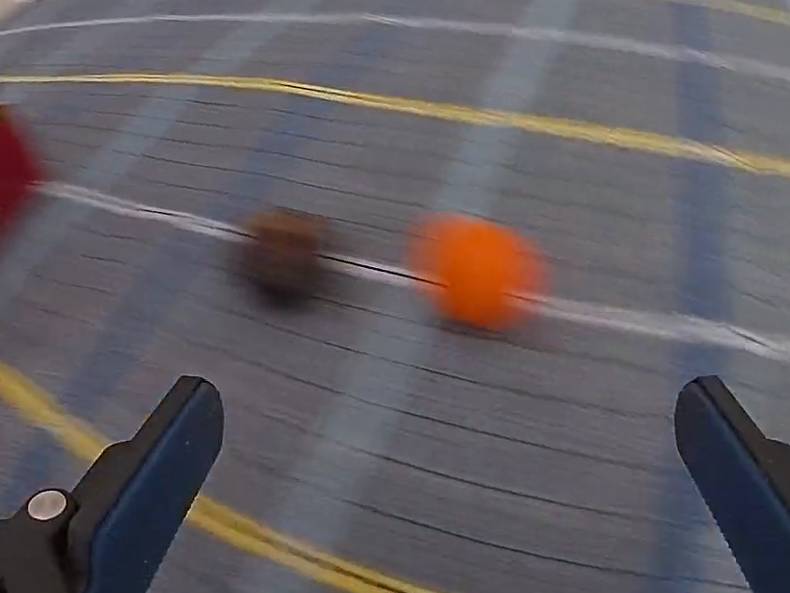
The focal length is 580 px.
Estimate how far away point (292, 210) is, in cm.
24.5
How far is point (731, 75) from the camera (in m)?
0.313
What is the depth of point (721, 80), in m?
0.308
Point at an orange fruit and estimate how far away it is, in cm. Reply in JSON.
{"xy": [480, 274], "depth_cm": 17.9}
